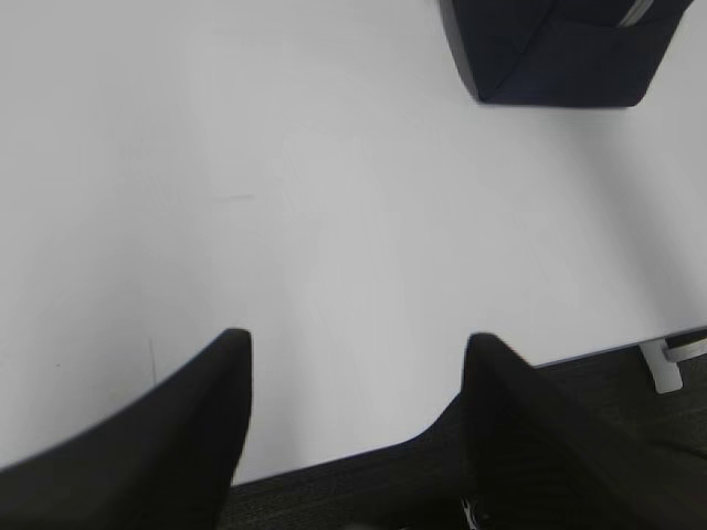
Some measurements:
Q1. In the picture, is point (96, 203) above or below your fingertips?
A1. Above

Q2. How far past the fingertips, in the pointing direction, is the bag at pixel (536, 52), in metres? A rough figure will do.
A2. 0.30 m

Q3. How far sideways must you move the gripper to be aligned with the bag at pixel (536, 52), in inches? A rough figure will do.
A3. Right 5 in

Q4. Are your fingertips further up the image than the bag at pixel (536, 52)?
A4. No

